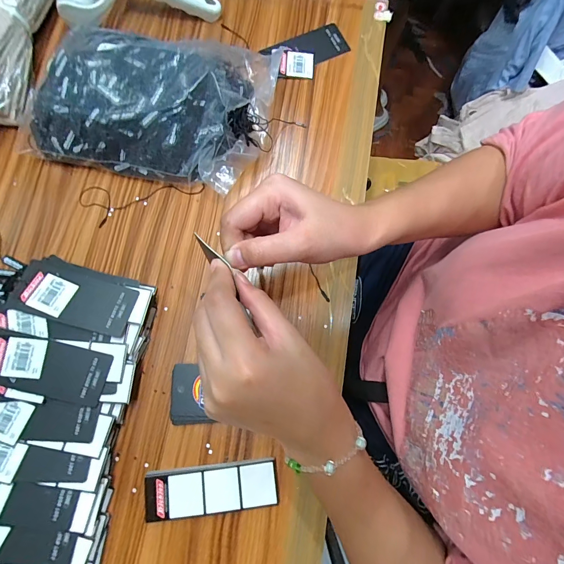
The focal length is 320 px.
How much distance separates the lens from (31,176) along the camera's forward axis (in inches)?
14.68

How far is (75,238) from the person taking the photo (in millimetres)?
358

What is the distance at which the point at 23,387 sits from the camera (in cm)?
29.1

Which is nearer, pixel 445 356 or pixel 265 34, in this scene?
pixel 445 356

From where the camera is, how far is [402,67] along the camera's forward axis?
1.54 metres

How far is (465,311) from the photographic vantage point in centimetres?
23.5

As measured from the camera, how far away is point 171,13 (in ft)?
1.37

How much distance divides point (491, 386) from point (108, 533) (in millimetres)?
350

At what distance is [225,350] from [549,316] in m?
0.19

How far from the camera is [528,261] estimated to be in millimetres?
203

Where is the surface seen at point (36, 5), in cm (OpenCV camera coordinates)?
(-29.2, -32.9, 38.0)

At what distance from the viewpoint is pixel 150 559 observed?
0.29 meters

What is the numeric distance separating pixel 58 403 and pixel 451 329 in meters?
0.35

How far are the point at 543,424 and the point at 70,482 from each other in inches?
14.09

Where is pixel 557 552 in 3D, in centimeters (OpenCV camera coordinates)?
(13.9, 13.6, 16.1)

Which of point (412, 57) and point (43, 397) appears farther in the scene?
point (412, 57)

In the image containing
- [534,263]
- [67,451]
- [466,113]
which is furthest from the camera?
[466,113]

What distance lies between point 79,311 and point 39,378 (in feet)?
0.22

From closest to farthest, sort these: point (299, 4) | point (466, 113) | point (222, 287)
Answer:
point (222, 287)
point (299, 4)
point (466, 113)

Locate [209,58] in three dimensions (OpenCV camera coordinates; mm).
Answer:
(-78, -239, 341)

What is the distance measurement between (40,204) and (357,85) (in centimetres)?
41.2

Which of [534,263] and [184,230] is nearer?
[534,263]

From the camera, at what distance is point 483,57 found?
3.930 feet
